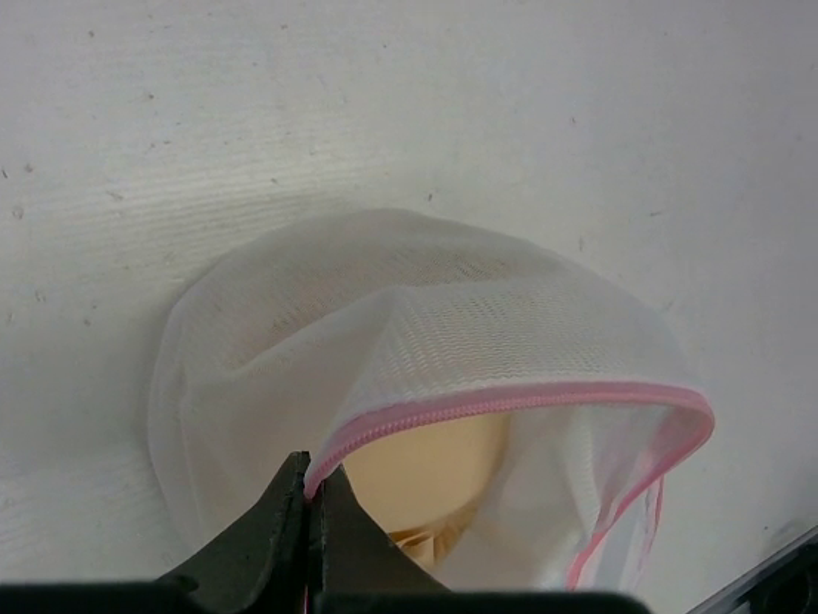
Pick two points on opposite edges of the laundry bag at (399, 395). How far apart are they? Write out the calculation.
Real span ≈ 19.5 cm
Edge pixels: (158, 360), (704, 440)
Apparent span = √((704 - 158)² + (440 - 360)²) = 552 px
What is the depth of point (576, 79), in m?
0.305
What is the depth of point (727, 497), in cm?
40.3
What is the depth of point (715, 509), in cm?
39.8
